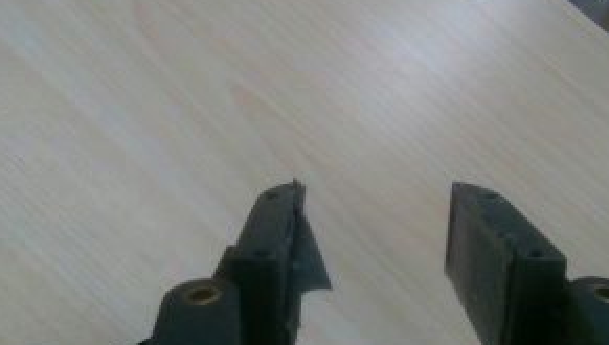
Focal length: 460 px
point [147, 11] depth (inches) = 9.6
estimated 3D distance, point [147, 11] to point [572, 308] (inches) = 9.5
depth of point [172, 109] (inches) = 8.7
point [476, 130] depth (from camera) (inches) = 11.3
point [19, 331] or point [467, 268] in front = point [467, 268]
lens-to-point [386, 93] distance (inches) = 10.9
